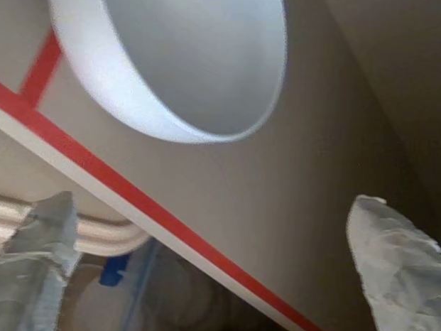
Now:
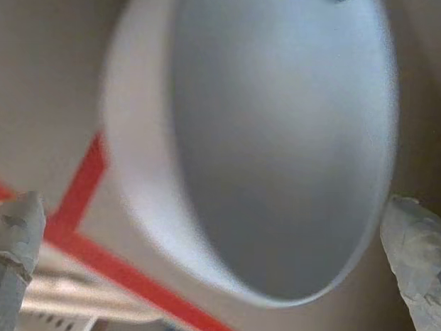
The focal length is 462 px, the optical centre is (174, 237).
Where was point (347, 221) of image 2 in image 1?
[256, 96]
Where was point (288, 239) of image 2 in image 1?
[210, 110]
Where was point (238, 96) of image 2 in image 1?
[162, 11]
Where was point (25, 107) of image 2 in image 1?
out of view
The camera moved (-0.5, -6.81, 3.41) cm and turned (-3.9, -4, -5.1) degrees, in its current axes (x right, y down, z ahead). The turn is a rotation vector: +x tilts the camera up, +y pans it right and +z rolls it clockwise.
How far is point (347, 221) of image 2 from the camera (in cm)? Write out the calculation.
Match in image 1: (256, 96)
Lens distortion: small
With the camera's turn undone = (256, 96) rotated by (3.9, 4, 5.1) degrees = (306, 68)
Disparity in y = 68 - 221 = -153 px
Pixels from centre = 68 - 237 = -169 px
Depth = (focal length * move down - pixels from centre * move ahead) / disparity = (462 * (-6.81) - (-169) * 3.41) / (-153) = (-3146.22 - (-576.29)) / (-153) = -2569.93 / (-153) = 16.8 cm
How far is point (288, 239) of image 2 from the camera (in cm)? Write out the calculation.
Match in image 1: (210, 110)
Lens distortion: small
With the camera's turn undone = (210, 110) rotated by (3.9, 4, 5.1) degrees = (257, 80)
Disparity in y = 80 - 239 = -159 px
Pixels from centre = 80 - 237 = -157 px
Depth = (focal length * move down - pixels from centre * move ahead) / disparity = (462 * (-6.81) - (-157) * 3.41) / (-159) = (-3146.22 - (-535.37)) / (-159) = -2610.85 / (-159) = 16.4 cm
